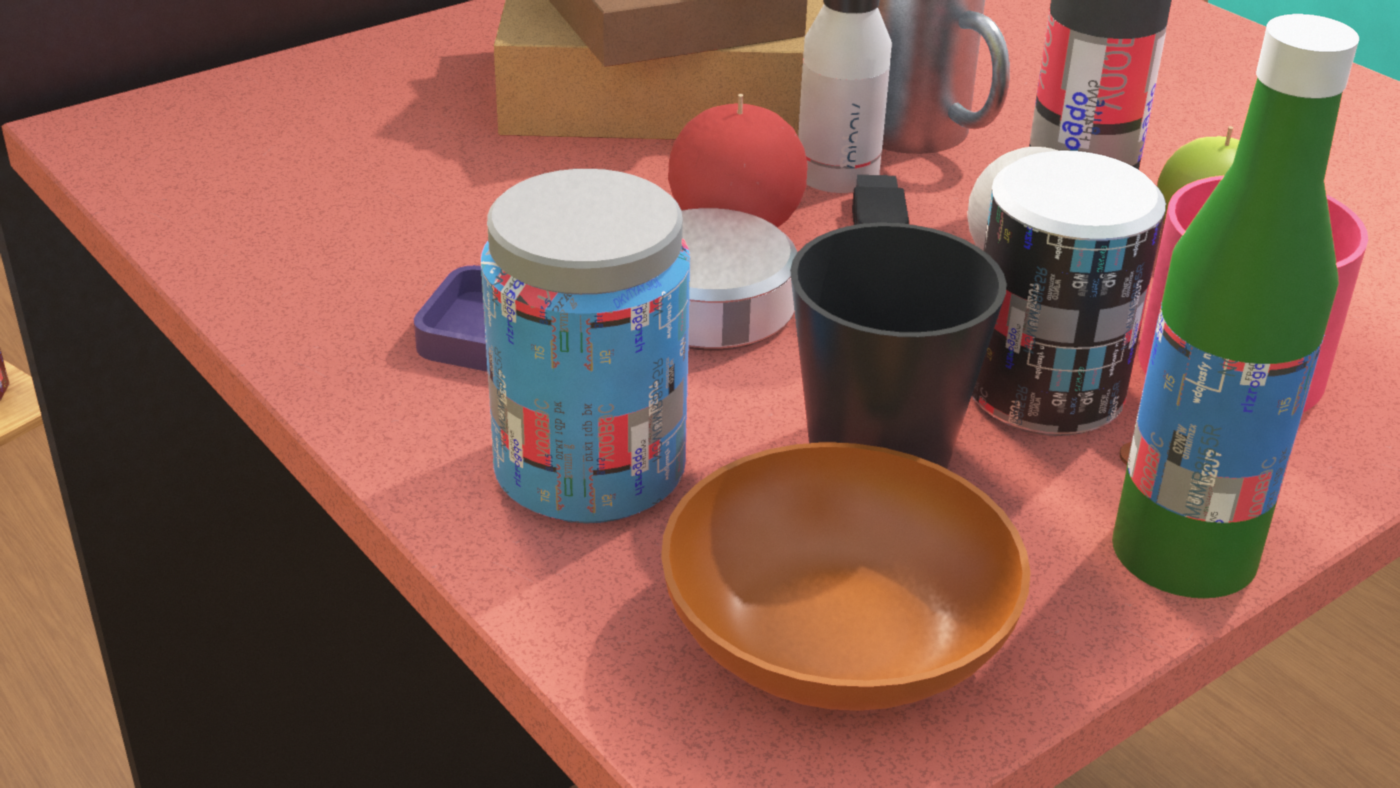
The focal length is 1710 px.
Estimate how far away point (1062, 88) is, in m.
0.88
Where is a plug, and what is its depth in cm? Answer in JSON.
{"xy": [879, 200], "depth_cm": 91.8}
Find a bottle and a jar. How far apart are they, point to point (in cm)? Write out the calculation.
Bottle: pixel (1239, 331), depth ≈ 61.8 cm
Jar: pixel (587, 343), depth ≈ 66.0 cm
Offset across the image ≈ 23.8 cm
Depth offset = 66.0 − 61.8 = 4.2 cm
Straight-line distance = √(offset across the image² + depth offset²) = √(23.8² + 4.2²) = 24.2 cm
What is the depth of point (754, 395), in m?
0.80
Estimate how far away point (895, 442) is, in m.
0.72
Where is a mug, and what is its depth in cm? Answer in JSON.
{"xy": [939, 73], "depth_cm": 96.9}
